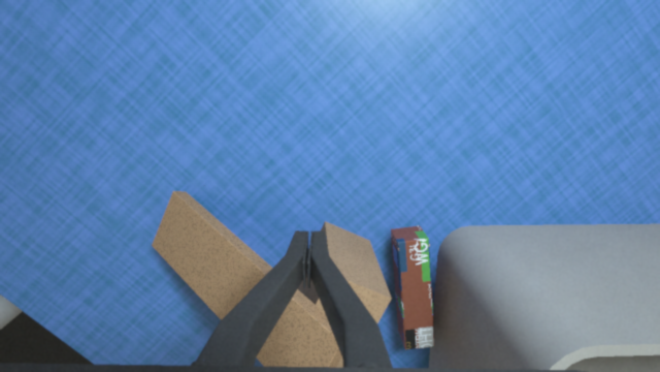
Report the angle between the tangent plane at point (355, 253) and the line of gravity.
0°.
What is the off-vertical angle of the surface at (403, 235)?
0°.
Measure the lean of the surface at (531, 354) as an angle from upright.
0°.
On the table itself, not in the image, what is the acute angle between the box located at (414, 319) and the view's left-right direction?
84°.
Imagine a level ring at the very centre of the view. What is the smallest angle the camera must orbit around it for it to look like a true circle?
15°.
